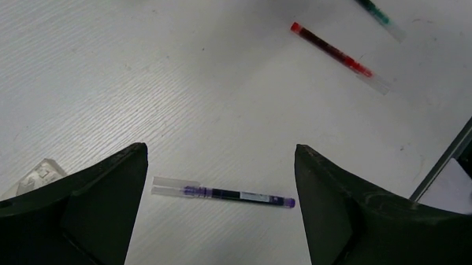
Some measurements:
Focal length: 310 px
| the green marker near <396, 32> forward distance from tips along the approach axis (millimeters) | 262 |
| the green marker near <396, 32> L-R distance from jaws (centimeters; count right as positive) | 22.3 |
